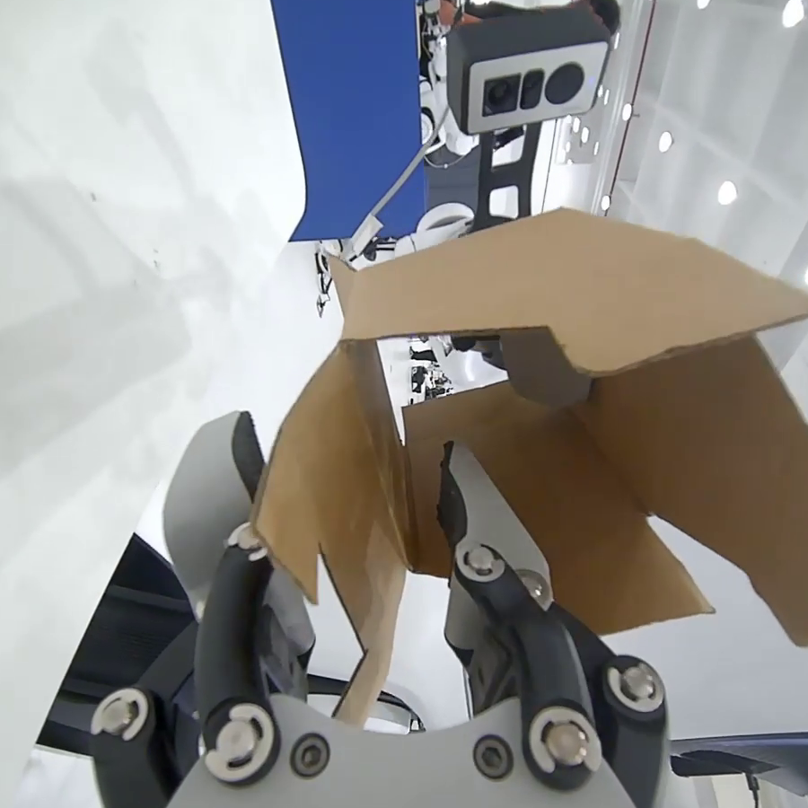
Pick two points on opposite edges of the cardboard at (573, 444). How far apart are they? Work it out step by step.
Real size ~ 10.1 cm
Opposite edges: (257, 497), (796, 408)
Apparent size = sqrt((796 - 257)**2 + (497 - 408)**2) = 546 px
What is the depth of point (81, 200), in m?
0.206
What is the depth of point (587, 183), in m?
6.830
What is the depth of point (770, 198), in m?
4.459
